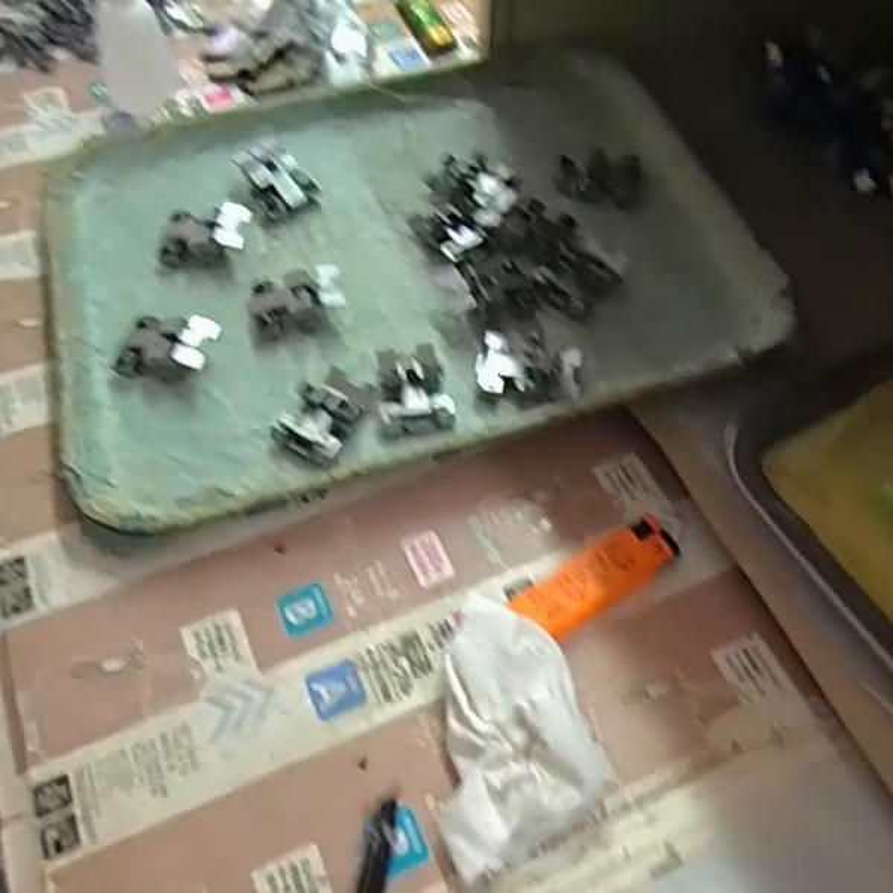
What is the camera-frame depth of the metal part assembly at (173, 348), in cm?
39.8
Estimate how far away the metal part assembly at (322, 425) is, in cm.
37.1
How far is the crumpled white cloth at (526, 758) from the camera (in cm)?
30.4
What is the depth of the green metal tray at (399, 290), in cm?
43.5
